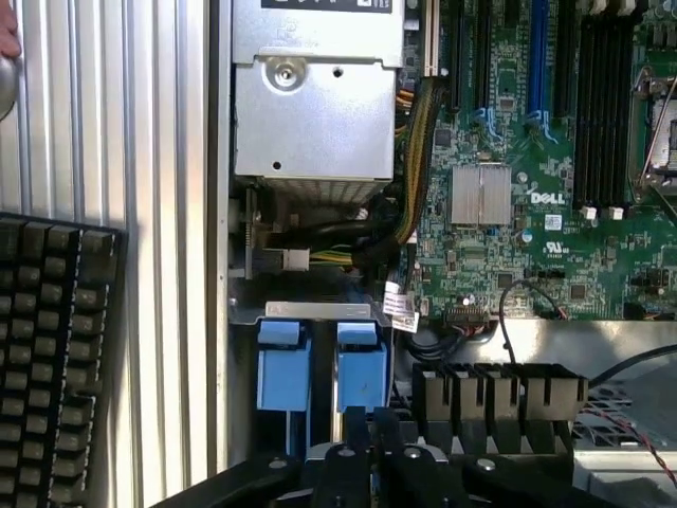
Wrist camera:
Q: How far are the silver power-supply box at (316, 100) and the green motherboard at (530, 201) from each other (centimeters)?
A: 21.4 cm
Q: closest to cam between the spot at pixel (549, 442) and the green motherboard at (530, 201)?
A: the spot at pixel (549, 442)
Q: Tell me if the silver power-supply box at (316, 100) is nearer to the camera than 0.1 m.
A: no
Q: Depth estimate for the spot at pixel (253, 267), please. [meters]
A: 0.186 m
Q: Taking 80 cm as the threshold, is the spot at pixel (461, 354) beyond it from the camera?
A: no
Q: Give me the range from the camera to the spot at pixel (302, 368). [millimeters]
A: 175 mm
